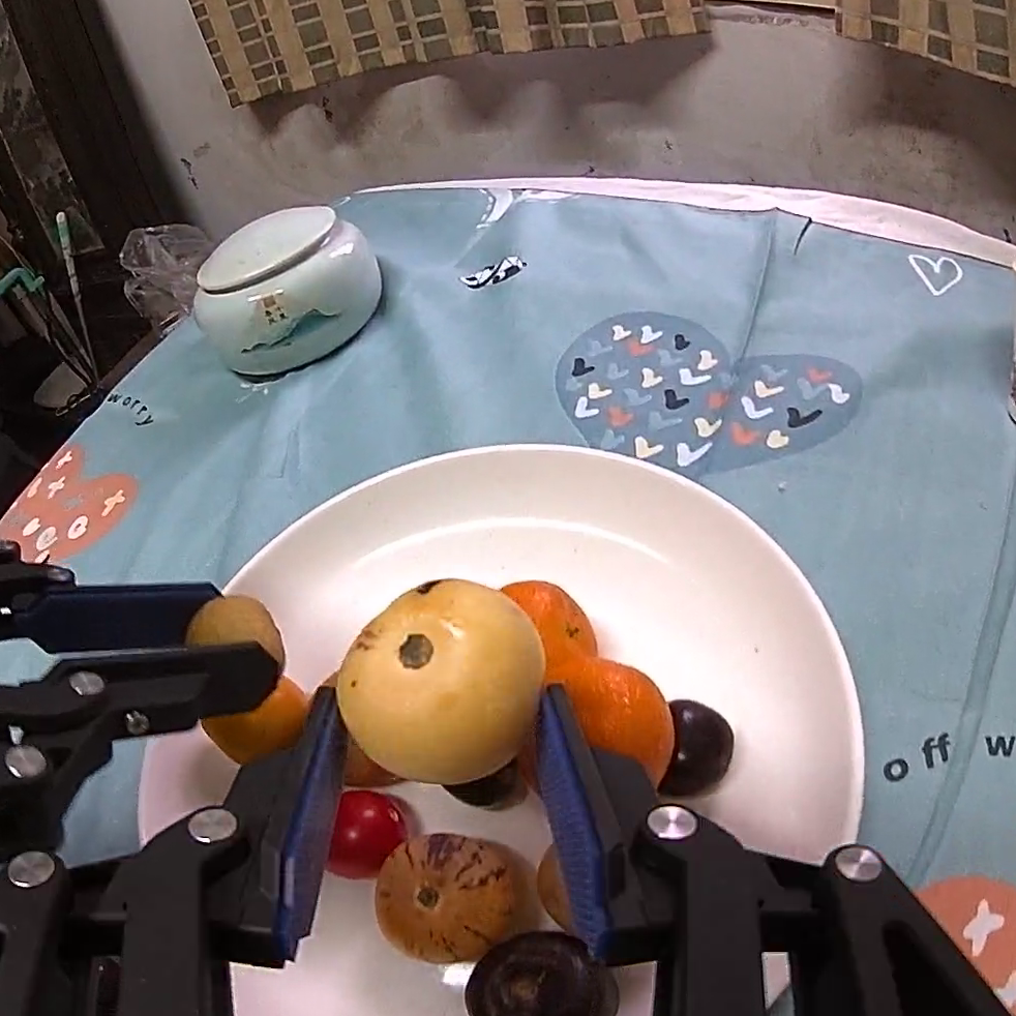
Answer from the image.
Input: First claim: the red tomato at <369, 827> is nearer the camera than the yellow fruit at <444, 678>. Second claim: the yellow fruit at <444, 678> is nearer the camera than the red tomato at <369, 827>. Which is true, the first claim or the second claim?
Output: the second claim
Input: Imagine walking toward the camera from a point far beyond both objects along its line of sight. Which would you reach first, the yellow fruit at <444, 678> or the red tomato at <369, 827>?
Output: the red tomato
